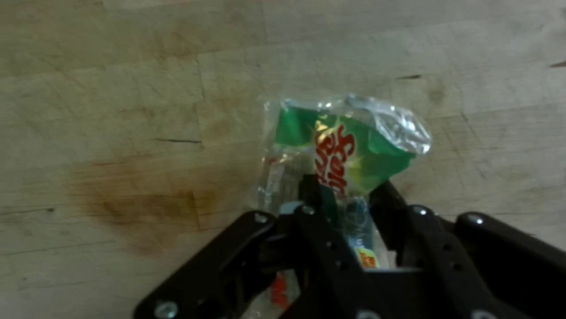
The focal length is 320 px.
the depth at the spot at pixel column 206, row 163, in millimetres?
~172 millimetres.

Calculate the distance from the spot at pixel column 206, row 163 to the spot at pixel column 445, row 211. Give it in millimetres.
~134 millimetres.

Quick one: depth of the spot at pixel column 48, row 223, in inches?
~7.0 inches.

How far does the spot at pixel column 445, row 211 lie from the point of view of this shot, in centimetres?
~18.1 centimetres.

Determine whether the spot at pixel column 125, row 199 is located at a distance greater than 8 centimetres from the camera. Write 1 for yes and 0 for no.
1

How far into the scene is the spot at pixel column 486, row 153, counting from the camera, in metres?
~0.174 metres.

